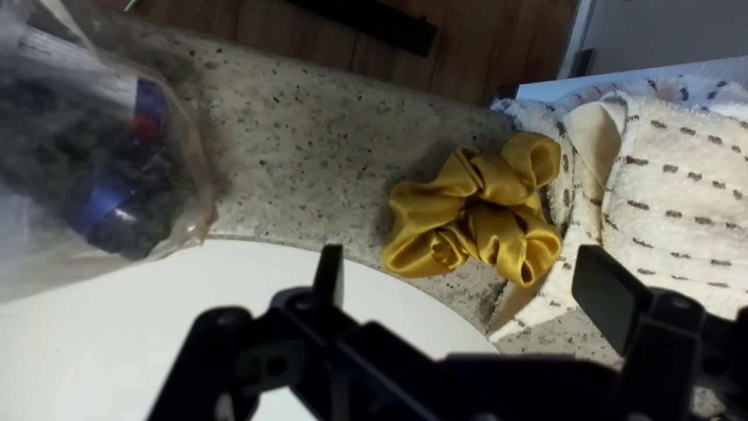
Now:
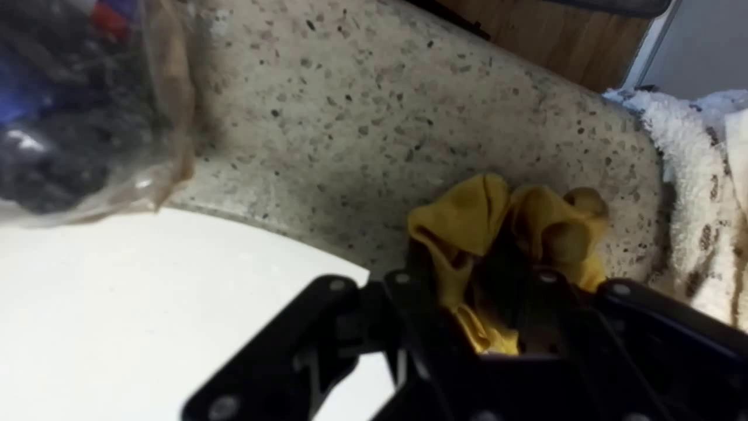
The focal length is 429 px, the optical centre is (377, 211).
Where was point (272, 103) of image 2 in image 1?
[258, 156]
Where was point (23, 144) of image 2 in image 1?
[124, 217]
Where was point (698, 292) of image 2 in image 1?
[567, 234]
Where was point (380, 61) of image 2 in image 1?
[327, 115]
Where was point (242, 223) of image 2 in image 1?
[252, 241]
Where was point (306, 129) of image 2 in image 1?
[285, 169]
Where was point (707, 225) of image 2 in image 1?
[566, 190]
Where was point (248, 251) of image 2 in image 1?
[259, 259]
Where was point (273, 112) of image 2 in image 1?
[261, 162]
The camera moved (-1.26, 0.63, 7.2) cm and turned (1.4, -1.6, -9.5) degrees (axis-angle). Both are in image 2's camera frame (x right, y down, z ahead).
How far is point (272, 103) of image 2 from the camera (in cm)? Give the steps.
Match in image 1: (258, 156)
Lens distortion: small
Corrected for the turn = (258, 156) rotated by (-1.4, 1.6, 9.5) degrees = (281, 149)
Disparity in y = 149 − 103 = 46 px
Pixels from centre = 149 − 211 = -62 px
Depth = (focal length × move down − pixels from centre × move ahead) / disparity = (429 × 0.63 − (-62) × 7.2) / 46 = (270.27 − (-446.4)) / 46 = 716.67 / 46 = 15.6 cm
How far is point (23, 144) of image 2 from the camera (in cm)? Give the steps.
Match in image 1: (124, 217)
Lens distortion: small
Corrected for the turn = (124, 217) rotated by (-1.4, 1.6, 9.5) degrees = (142, 187)
Disparity in x = 142 − 23 = 119 px
Pixels from centre = 142 − 377 = -235 px
Depth = (focal length × move right − pixels from centre × move ahead) / disparity = (429 × (-1.26) − (-235) × 7.2) / 119 = (-540.54 − (-1692)) / 119 = 1151.46 / 119 = 9.7 cm
